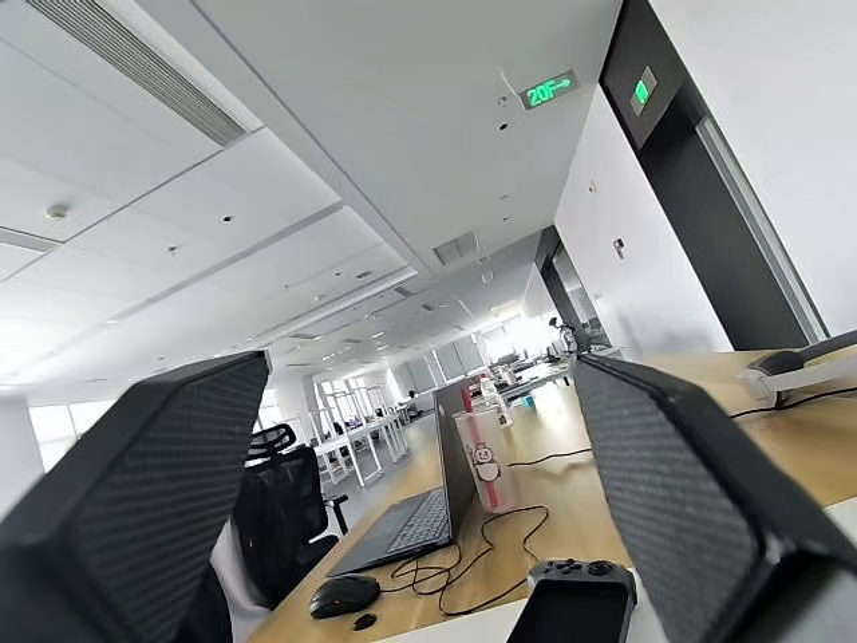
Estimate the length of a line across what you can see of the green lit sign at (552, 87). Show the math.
Real size ≈ 33.4 cm
Edges: (521, 103), (575, 77)
Size in pixels = √((575 − 521)² + (103 − 77)²) = 60 px
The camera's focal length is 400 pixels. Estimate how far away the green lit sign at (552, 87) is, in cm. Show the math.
Depth = focal length × real size / size in pixels = 400 × 33.4 / 60 = 222.7 cm
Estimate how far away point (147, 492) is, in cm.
6.0
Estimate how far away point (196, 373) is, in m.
0.072
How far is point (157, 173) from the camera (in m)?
2.129
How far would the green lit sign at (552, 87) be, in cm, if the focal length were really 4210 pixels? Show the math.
Depth = focal length × real size / size in pixels = 4210 × 33.4 / 60 = 2343.6 cm
